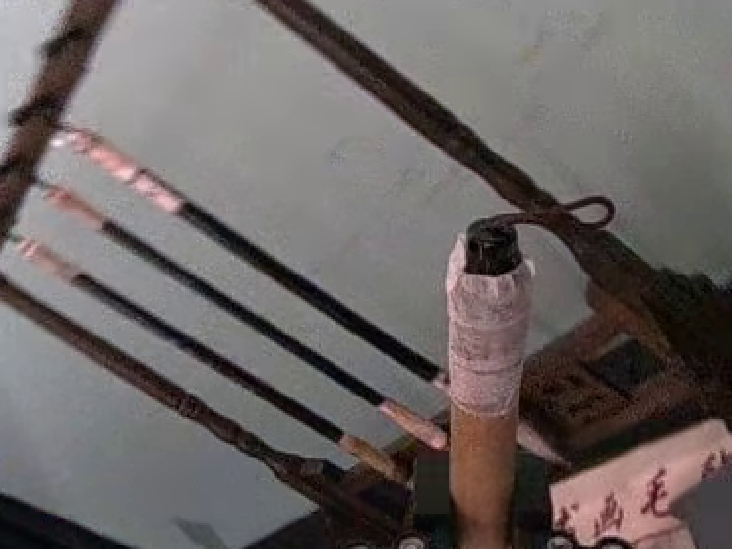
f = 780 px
Question: Report the point-to-point distance between point 609,300 and the handle @ 487,351.
Answer: 18.6 cm

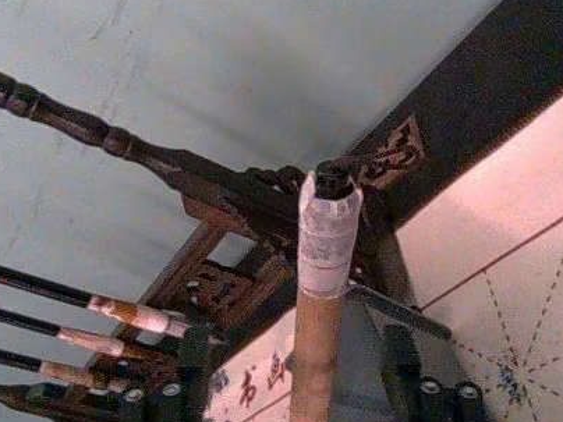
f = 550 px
Question: Report the point-to-point distance between point 385,151 and the handle @ 312,311.
Answer: 21.0 cm

